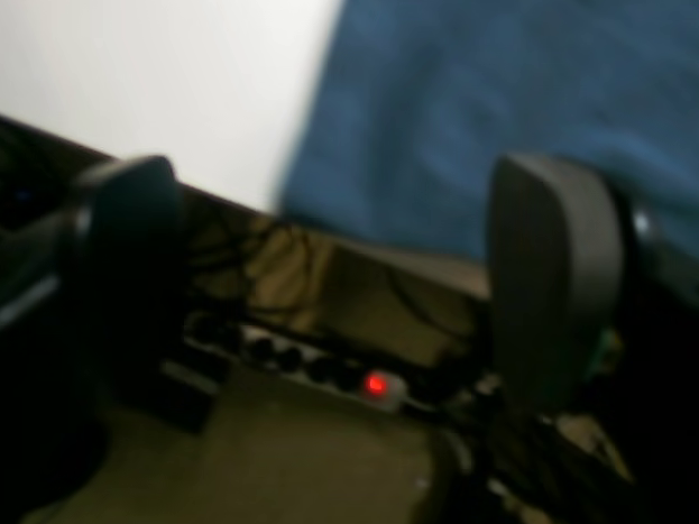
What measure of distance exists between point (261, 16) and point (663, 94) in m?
0.12

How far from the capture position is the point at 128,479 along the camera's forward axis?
0.82 metres

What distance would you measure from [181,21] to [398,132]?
0.07 metres

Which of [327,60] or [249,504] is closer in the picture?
[327,60]

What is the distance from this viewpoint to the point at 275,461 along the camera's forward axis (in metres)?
0.82

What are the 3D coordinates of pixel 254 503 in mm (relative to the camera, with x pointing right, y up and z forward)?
(-128, -321, 827)

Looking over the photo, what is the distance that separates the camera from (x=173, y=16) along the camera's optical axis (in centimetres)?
17.1

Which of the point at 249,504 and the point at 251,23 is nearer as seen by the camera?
the point at 251,23

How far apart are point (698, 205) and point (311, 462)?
0.72 metres

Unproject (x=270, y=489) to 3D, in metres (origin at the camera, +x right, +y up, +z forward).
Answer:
(-0.105, -0.303, 0.827)

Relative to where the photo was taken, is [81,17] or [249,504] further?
[249,504]

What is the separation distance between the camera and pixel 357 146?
0.17 m

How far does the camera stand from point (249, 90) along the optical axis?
172mm

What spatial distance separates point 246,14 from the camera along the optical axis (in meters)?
0.17

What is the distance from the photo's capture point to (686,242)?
179 millimetres

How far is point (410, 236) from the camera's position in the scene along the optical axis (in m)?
0.18

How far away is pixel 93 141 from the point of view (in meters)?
0.17

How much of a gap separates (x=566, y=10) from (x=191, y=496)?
2.636ft

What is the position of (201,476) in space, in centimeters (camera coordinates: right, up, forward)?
(-19.8, -28.5, 82.3)

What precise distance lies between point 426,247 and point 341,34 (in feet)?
0.22

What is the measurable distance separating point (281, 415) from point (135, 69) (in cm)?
70.0
